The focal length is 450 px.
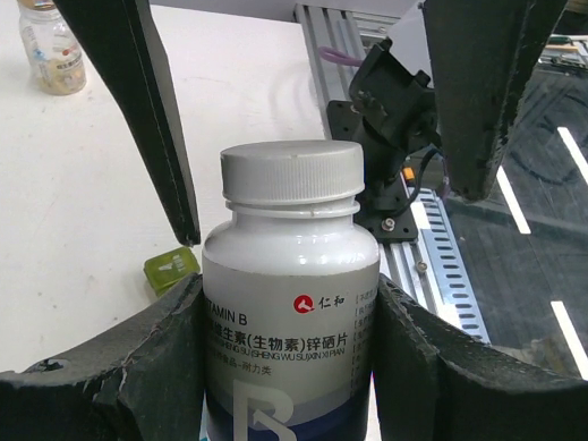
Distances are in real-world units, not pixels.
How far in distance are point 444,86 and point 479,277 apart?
0.379 metres

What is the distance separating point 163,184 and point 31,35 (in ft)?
1.339

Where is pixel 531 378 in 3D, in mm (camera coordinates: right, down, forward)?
(36, 24, 66)

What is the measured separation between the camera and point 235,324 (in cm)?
11.2

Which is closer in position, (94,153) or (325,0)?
(94,153)

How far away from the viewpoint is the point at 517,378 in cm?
6.6

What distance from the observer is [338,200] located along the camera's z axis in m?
0.112

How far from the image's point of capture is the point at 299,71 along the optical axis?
0.576 meters

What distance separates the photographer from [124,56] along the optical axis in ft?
0.296

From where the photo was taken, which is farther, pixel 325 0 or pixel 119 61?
pixel 325 0

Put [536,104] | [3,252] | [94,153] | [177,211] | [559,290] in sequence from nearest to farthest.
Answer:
1. [177,211]
2. [3,252]
3. [94,153]
4. [559,290]
5. [536,104]

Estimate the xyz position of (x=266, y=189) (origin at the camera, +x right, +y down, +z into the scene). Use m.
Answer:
(-0.007, -0.007, 0.108)

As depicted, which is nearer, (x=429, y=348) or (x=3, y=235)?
(x=429, y=348)

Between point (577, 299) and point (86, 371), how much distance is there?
1.759ft

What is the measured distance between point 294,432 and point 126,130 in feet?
1.361

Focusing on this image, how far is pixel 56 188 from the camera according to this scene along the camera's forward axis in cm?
40.5

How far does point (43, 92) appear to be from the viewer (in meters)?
0.463

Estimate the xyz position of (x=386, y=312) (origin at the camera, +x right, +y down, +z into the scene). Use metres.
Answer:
(0.024, 0.024, 0.115)

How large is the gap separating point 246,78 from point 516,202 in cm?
36.1

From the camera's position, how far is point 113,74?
91mm

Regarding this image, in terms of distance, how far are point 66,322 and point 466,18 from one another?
0.346 m

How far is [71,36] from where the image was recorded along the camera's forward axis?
430 millimetres

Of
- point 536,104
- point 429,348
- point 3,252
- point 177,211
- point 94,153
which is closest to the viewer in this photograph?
point 429,348
